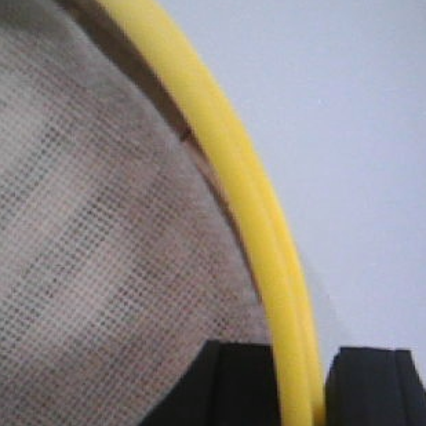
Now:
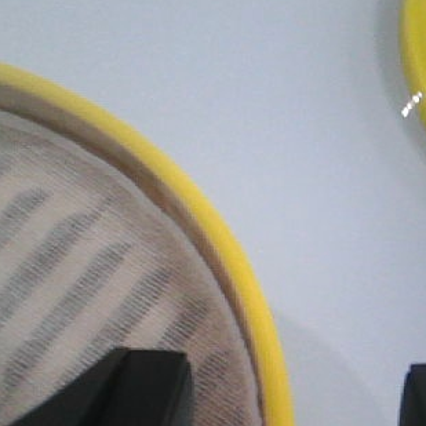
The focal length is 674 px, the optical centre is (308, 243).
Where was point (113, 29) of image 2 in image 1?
out of view
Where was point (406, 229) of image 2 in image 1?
out of view
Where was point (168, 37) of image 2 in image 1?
out of view
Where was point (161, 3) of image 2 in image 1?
out of view
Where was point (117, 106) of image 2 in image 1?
out of view
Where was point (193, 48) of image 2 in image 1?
out of view
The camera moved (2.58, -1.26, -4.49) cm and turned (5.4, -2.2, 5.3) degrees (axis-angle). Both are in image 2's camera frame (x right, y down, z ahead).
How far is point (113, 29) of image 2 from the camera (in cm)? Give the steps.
In image 1: out of view, so can't triangulate
Depth ≈ 33.2 cm
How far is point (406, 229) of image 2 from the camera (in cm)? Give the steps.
In image 1: out of view, so can't triangulate
Depth ≈ 32.8 cm
